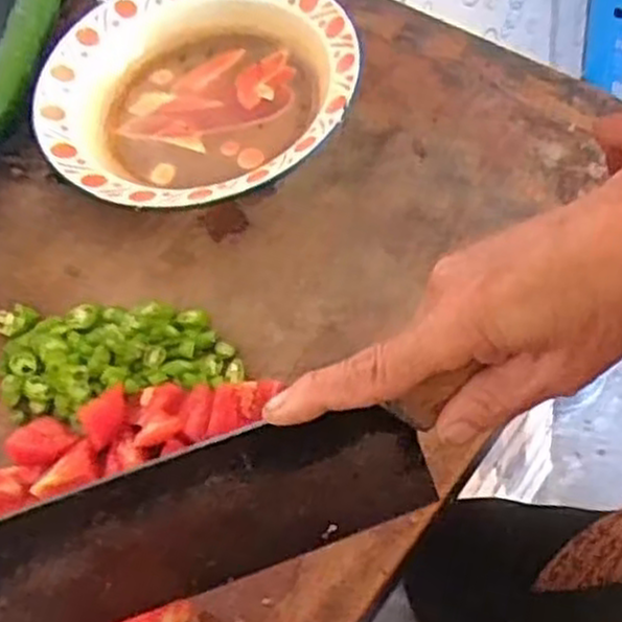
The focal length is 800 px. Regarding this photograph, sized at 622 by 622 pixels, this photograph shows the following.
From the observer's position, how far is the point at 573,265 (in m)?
0.262

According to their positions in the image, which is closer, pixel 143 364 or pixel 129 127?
pixel 143 364

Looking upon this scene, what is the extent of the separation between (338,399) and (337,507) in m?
0.080

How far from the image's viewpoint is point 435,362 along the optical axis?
0.904 feet

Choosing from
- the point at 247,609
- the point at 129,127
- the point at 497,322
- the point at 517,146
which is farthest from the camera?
the point at 129,127

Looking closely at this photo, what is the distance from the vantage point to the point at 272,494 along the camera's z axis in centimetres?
33.4

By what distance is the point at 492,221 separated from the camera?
490 millimetres

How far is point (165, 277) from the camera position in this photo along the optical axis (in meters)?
0.511

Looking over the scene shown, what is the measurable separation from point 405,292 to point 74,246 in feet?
0.707

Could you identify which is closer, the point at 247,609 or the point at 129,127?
the point at 247,609

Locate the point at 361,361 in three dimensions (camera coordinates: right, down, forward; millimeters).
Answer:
(19, 19, 289)

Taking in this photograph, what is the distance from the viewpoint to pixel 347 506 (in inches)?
13.77

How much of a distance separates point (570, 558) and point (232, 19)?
1.462 feet

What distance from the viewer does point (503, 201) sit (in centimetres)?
49.5

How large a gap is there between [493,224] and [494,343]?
237 mm

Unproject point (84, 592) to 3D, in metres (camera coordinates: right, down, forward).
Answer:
(-0.094, 0.119, 0.347)

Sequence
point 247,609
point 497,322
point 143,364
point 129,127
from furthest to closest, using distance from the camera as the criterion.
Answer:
1. point 129,127
2. point 143,364
3. point 247,609
4. point 497,322

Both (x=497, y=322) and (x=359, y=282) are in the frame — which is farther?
(x=359, y=282)

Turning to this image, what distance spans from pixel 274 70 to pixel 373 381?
35.5 cm

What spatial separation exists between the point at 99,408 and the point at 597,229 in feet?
0.952

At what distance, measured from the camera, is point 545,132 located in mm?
518

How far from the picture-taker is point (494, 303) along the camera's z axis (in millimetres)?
264

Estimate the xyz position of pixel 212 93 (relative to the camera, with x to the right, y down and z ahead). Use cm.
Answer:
(-6.5, -14.9, 57.6)
